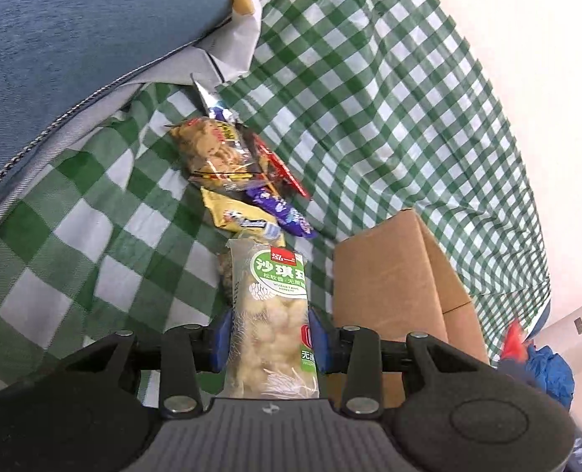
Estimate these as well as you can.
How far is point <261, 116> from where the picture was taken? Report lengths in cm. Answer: Approx. 44.8 cm.
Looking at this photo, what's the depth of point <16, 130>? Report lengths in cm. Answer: Approx. 10.0 cm.
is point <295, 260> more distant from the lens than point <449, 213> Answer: No.
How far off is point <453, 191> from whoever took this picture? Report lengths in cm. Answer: Approx. 68.4 cm.
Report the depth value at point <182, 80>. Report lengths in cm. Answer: Approx. 30.8 cm.
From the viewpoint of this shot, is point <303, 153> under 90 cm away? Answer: Yes.
